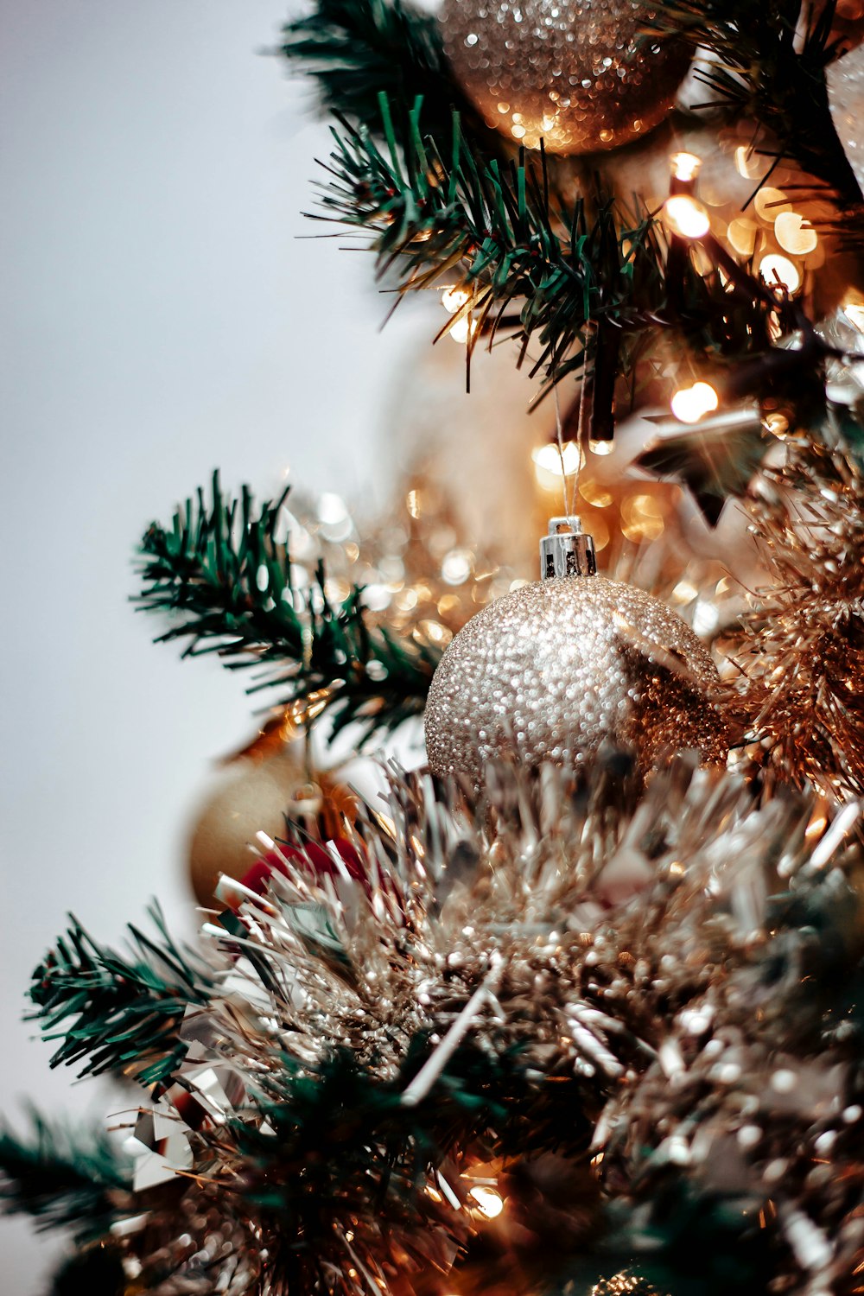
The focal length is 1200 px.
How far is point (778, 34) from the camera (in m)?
0.25
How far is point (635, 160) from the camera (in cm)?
33.4
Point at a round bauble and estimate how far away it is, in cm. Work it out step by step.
Position in the image: (573, 682)
Edge pixels: (430, 692), (715, 671)
Size in the image = √((715 - 430)² + (692 - 671)²) = 286 px
Real size ≈ 5.9 cm
Distance = focal length × real size / size in the image = 1200 × 5.9 / 286 = 24.8 cm
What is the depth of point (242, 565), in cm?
32.0
